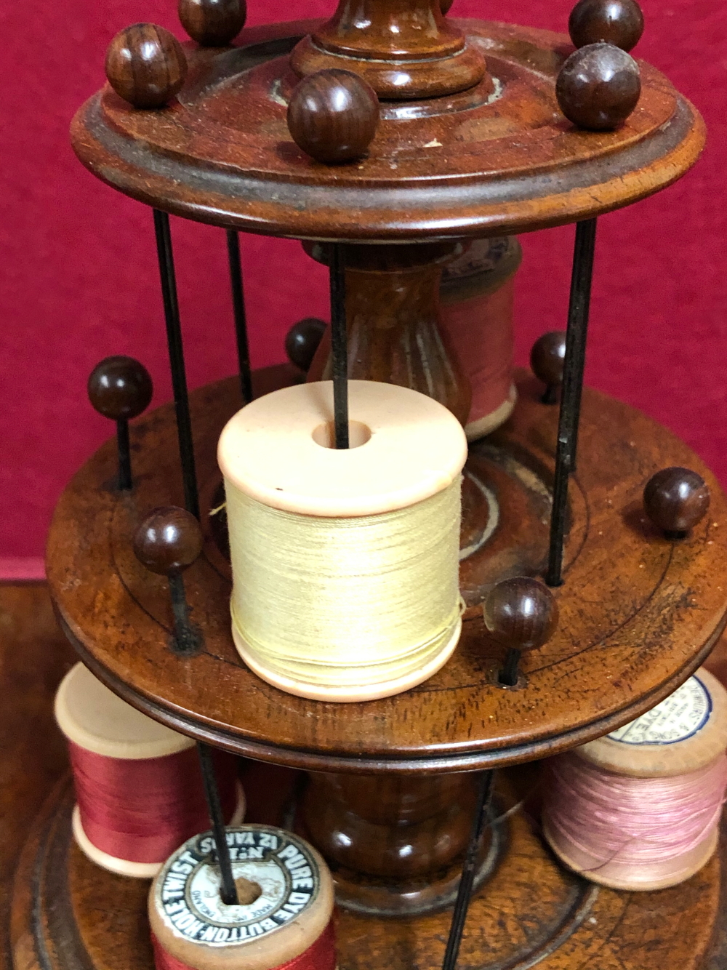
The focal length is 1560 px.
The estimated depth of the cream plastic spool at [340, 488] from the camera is 7.3 inches.
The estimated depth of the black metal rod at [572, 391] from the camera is 8.1 inches.
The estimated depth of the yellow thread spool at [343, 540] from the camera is 7.4 inches.
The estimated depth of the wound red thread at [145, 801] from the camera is 9.7 inches.
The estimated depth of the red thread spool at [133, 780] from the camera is 9.6 inches.
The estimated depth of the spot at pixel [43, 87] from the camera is 11.0 inches.
